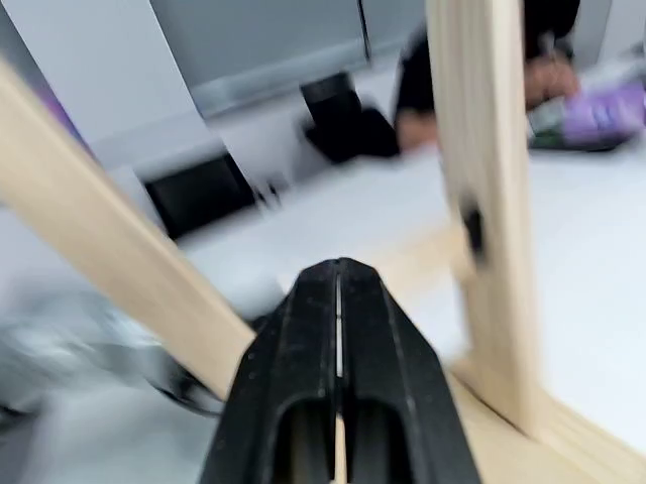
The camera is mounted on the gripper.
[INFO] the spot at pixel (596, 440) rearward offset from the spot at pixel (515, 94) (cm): 6
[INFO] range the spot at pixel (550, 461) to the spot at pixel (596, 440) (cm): 3
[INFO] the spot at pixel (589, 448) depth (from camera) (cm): 18
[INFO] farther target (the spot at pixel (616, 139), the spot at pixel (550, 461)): spot at pixel (616, 139)
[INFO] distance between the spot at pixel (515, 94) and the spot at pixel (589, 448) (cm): 20
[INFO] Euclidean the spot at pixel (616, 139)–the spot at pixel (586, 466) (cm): 61
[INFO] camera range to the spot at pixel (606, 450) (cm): 17
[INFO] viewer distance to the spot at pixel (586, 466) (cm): 17
